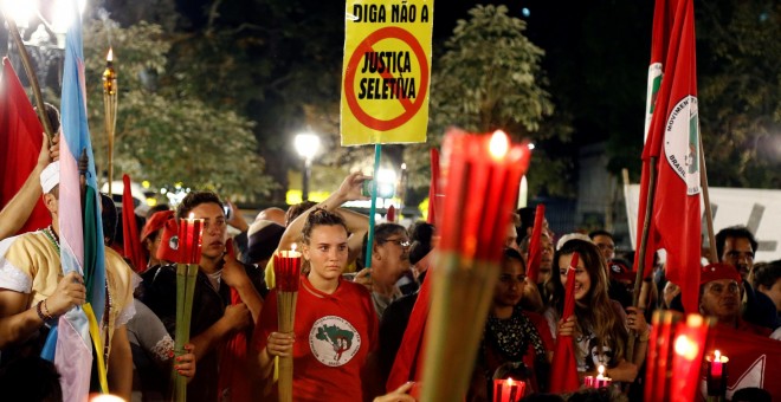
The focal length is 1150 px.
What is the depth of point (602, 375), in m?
3.959
